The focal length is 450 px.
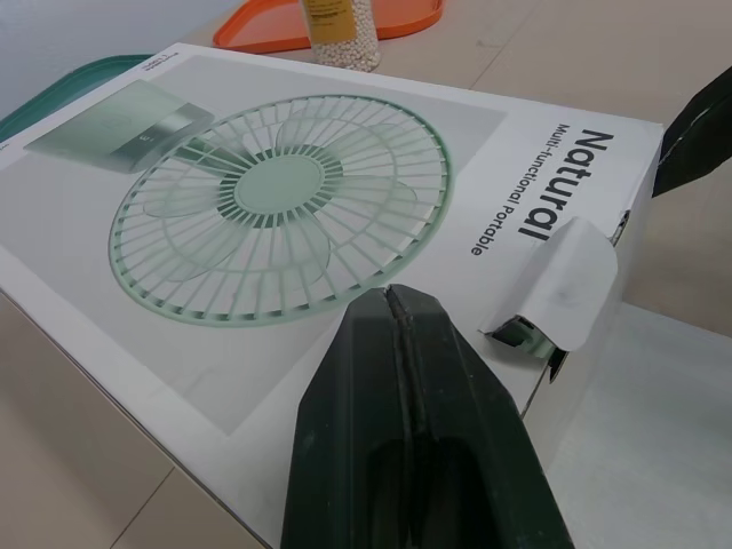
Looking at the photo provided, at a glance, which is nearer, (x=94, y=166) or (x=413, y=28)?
(x=94, y=166)

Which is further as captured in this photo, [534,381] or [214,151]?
[214,151]

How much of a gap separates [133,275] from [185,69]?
5.03 inches

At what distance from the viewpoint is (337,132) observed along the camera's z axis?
153 millimetres

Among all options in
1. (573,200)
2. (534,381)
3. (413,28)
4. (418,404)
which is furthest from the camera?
(413,28)

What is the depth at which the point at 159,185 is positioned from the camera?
0.491ft

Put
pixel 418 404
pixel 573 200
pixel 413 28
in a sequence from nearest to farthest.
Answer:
pixel 418 404, pixel 573 200, pixel 413 28

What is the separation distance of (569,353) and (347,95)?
116 millimetres

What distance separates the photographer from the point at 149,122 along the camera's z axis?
175 millimetres

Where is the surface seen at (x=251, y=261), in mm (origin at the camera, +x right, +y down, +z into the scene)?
(-32, -4, 122)

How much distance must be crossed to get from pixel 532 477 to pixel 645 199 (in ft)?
0.372

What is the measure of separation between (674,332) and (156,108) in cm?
23.0

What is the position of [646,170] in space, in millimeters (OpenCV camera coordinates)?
(81, -30, 129)

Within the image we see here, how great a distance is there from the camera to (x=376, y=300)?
0.338 ft

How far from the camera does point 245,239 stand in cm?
12.9

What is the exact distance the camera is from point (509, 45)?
1.144 feet

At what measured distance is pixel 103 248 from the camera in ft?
0.435

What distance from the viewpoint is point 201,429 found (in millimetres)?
93

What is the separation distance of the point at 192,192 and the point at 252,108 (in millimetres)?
47

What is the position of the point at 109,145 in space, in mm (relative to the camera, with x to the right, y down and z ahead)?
(-98, -49, 168)

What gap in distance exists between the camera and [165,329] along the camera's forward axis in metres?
0.111

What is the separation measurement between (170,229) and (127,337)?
39 millimetres

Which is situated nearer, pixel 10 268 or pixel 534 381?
pixel 534 381
